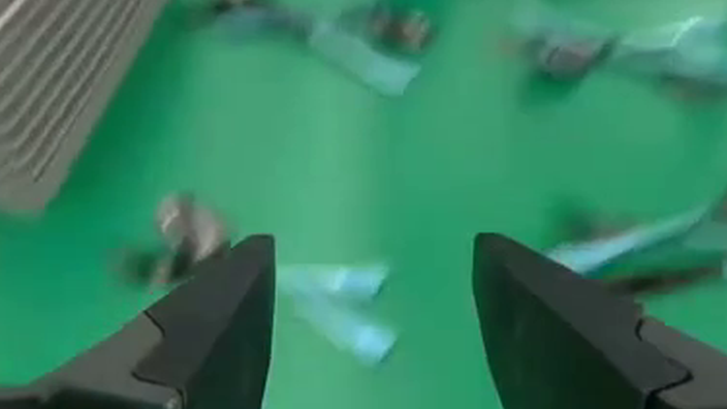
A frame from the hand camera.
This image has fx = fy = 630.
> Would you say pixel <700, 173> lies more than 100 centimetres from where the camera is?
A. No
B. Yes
A.
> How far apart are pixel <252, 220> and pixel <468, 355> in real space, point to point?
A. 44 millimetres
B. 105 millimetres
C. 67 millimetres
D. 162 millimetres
D.
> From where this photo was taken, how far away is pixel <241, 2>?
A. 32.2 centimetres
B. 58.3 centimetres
B.
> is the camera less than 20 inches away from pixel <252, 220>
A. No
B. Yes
B.
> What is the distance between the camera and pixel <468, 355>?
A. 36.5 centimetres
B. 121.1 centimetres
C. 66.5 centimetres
A.
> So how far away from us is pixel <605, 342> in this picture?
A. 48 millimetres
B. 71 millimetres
B.
